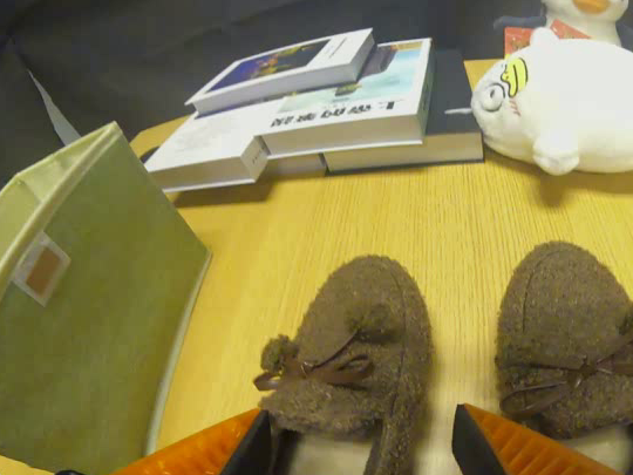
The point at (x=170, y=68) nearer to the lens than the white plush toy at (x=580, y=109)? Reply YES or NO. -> NO
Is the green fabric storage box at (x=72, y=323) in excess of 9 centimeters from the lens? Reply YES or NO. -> YES
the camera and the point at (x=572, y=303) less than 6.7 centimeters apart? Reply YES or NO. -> NO
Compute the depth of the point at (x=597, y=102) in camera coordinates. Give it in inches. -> 8.1 inches.
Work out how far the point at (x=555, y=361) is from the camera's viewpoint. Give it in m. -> 0.135 meters from the camera.
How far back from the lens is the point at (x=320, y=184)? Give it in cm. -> Roughly 38.4 centimeters from the viewpoint.
